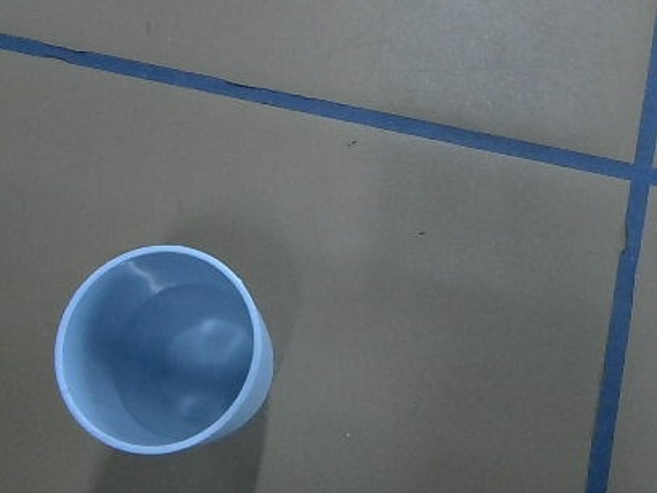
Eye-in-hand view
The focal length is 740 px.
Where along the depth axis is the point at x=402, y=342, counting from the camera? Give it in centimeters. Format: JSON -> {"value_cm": 38.3}
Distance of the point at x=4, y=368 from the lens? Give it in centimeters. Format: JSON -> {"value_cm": 39.6}
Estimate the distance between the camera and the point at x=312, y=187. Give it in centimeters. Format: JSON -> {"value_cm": 40.8}
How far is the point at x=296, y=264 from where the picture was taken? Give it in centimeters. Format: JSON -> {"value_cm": 39.8}
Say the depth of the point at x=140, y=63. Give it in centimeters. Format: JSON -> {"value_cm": 43.6}
